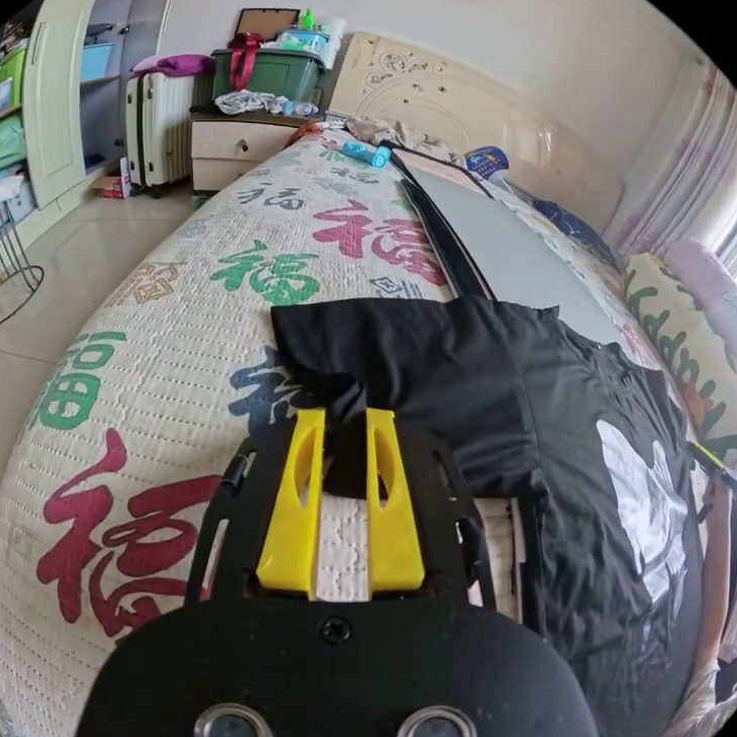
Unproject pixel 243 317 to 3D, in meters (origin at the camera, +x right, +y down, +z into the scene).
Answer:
(-0.126, -0.054, 0.273)

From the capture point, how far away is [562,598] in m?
0.163

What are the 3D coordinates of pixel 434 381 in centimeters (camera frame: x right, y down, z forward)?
(6.3, 1.2, 26.8)

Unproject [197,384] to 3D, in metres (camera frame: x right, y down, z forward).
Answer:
(-0.140, 0.011, 0.209)

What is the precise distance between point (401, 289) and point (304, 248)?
0.501ft

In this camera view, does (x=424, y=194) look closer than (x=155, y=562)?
No

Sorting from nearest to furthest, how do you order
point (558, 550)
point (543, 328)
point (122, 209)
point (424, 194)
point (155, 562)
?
point (155, 562), point (558, 550), point (543, 328), point (424, 194), point (122, 209)

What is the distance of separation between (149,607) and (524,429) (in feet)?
1.117

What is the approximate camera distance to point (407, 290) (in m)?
0.391

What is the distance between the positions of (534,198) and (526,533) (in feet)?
8.545

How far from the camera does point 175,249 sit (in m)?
0.331

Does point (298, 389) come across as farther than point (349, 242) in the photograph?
No

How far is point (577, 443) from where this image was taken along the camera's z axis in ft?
0.929

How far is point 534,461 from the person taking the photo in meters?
0.237

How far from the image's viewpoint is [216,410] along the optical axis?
0.658 feet

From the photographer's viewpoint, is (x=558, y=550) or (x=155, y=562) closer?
(x=155, y=562)

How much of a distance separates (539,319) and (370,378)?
0.340m

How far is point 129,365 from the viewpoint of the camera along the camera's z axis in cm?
19.6

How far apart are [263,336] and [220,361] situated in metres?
0.051

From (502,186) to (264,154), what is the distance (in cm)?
156.2

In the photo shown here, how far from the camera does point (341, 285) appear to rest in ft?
1.166

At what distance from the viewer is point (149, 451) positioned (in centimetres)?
16.0

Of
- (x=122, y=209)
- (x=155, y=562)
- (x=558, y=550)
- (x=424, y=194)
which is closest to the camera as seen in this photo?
(x=155, y=562)
